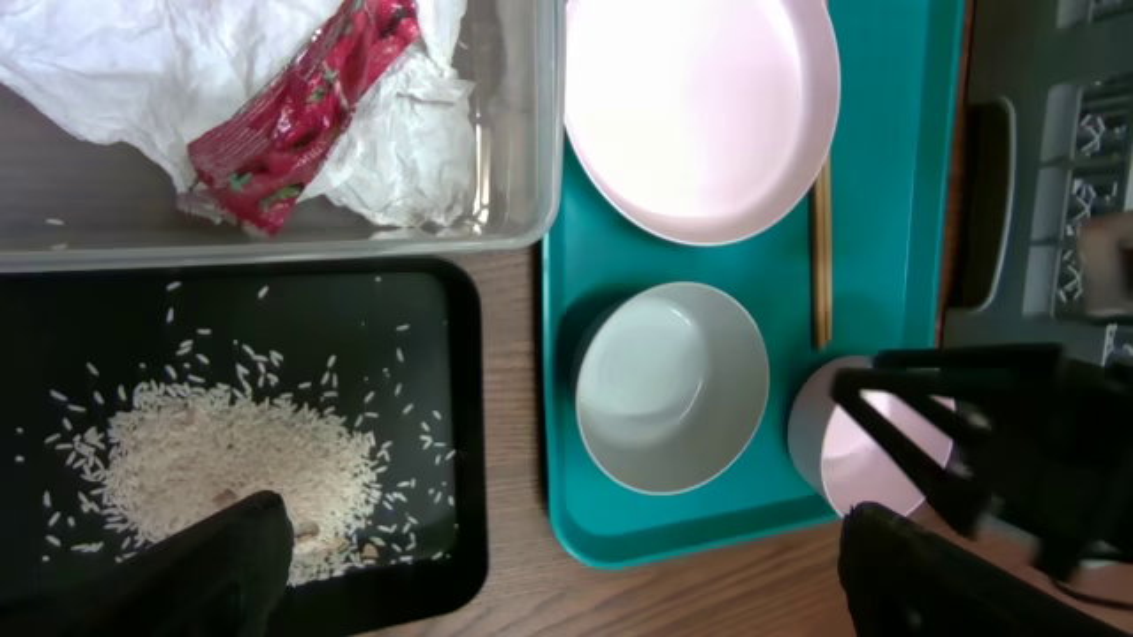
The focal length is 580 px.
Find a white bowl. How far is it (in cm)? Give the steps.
Pixel: (675, 374)
Opposite edges: (596, 463), (746, 313)
Apparent size = sqrt((746 - 596)^2 + (463 - 313)^2) = 212 px
True size: about 12.3 cm
Distance = focal length * true size / apparent size = 580 * 12.3 / 212 = 33.7 cm
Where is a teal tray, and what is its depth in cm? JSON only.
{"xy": [624, 528], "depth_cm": 37.6}
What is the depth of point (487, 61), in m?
0.295
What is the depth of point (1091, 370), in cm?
23.4
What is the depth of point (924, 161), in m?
0.413
